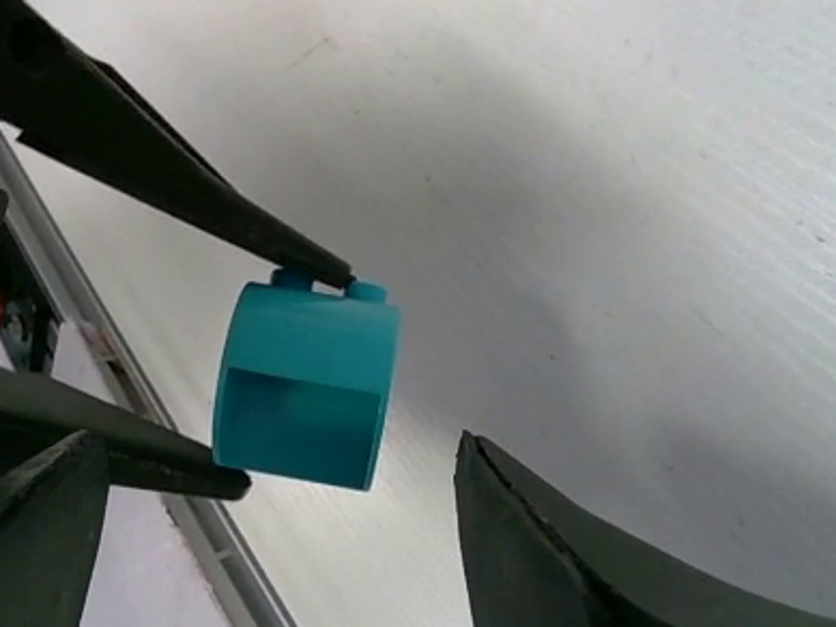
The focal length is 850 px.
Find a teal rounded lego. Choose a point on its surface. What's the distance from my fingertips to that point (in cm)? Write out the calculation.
Where the fingertips would meet: pixel (280, 452), depth ≈ 14.9 cm
Teal rounded lego: pixel (308, 361), depth ≈ 15.8 cm
Ahead = object depth − fingertip depth = 15.8 − 14.9 = 0.9 cm
Right of the fingertips ≈ 0.5 cm
Down from the fingertips ≈ -1.6 cm
Total distance = √(ahead² + right² + down²) = √(0.9² + 0.5² + (-1.6)²) = 1.9 cm
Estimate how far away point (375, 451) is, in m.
0.16
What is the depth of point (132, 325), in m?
0.44
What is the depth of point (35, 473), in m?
0.12
